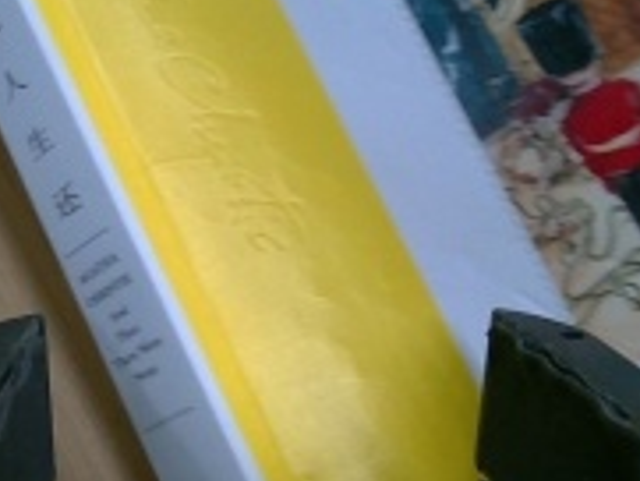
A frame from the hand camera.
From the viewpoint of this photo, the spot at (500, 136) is 18.5 centimetres away.
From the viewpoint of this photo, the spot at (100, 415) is 15.1 centimetres away.
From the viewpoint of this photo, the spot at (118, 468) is 14.5 centimetres away.
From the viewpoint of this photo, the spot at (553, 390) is 8.9 centimetres away.
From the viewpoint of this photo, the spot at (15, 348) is 8.2 centimetres away.
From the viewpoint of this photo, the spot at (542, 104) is 18.5 centimetres away.
